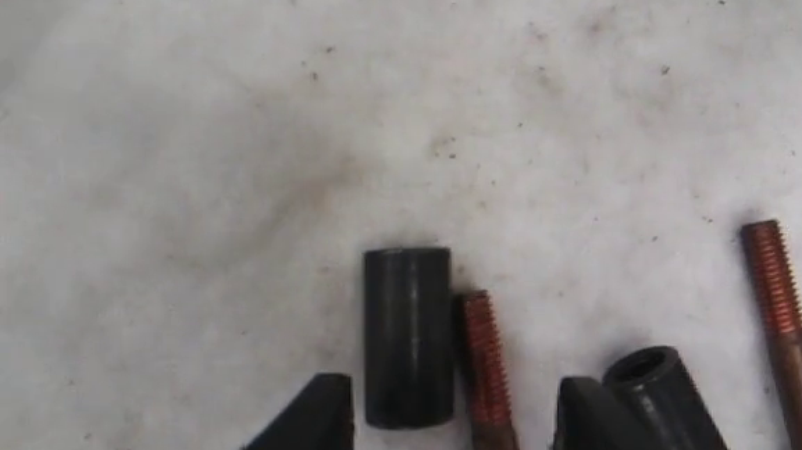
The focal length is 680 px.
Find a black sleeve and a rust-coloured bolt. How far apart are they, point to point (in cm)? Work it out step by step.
Black sleeve: pixel (406, 336), depth ≈ 12.9 cm
Rust-coloured bolt: pixel (489, 427), depth ≈ 13.9 cm
Gap in the image plane ≈ 2.6 cm
Depth gap = 13.9 - 12.9 = 1.0 cm
Straight-line distance = sqrt(gap in the image plane^2 + depth gap^2) = sqrt(2.6^2 + 1.0^2) = 2.8 cm
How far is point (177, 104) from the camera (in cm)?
13.4
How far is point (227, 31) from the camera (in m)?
0.14
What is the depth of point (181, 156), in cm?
13.3
